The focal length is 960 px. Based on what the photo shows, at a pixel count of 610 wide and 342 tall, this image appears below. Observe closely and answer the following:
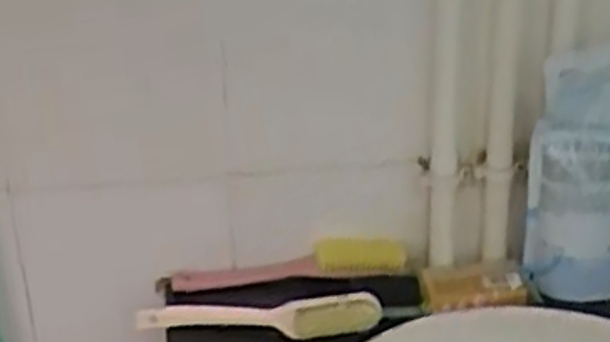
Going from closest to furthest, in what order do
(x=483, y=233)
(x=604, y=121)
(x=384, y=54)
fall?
(x=604, y=121), (x=483, y=233), (x=384, y=54)

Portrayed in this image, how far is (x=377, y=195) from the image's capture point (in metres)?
0.90

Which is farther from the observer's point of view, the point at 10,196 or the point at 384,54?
the point at 384,54

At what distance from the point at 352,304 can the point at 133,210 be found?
22.5cm

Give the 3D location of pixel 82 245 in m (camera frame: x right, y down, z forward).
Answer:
(-0.215, 0.073, 0.945)

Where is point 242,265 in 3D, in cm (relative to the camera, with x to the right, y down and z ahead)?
(-6.2, 9.3, 94.8)

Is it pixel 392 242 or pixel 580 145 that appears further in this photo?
pixel 392 242

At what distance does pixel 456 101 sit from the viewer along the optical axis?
853 millimetres

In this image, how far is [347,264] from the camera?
90.9 cm

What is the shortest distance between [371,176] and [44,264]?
1.114 ft

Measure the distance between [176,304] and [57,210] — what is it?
0.14 meters

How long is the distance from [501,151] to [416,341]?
191 millimetres

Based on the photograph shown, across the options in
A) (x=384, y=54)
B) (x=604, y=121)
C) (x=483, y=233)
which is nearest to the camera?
(x=604, y=121)

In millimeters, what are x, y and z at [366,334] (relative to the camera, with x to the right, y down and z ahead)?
(53, 143, 835)

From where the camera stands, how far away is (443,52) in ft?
2.71

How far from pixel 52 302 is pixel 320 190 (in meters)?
0.30

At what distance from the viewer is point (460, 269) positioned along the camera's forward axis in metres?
0.90

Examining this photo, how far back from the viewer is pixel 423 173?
87.9 cm

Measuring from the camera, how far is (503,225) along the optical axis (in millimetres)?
900

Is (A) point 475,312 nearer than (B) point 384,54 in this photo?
Yes

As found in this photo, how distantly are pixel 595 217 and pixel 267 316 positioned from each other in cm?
30.8

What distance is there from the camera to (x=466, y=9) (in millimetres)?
806

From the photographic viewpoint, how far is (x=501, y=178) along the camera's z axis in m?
0.88
